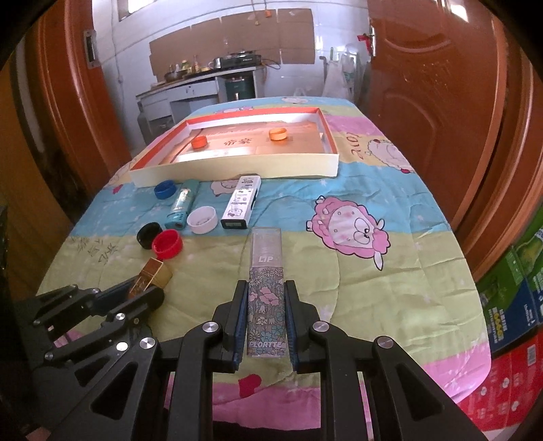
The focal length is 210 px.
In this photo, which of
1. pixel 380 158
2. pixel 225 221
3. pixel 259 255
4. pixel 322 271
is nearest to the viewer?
pixel 259 255

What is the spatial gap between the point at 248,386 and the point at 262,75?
2071 mm

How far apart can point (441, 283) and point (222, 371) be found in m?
0.181

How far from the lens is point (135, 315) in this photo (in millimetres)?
116

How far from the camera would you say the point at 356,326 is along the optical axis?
12.4 cm

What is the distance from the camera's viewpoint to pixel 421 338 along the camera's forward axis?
0.349ft

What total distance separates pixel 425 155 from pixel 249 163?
24.33 inches

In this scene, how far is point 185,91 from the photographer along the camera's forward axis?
1426mm

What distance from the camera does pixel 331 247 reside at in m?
0.172

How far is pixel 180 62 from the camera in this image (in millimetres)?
1559

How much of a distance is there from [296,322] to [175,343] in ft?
0.170

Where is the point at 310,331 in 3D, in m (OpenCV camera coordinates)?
(0.017, 0.040, 0.077)

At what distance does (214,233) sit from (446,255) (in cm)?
23.3

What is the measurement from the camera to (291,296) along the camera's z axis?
0.335ft

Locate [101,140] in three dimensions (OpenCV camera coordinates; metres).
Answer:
(-0.327, -0.181, 0.284)

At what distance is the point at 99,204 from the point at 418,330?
0.438m

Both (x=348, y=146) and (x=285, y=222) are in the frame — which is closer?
(x=285, y=222)

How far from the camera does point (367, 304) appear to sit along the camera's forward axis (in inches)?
5.26

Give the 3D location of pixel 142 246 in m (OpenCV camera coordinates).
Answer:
(-0.134, 0.015, 0.195)

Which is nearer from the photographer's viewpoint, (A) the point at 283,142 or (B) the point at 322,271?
(B) the point at 322,271

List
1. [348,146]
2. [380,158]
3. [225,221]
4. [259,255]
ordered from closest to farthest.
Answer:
[259,255] → [225,221] → [380,158] → [348,146]

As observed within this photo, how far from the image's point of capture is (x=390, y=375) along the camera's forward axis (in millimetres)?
47

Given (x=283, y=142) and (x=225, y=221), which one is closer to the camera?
(x=225, y=221)
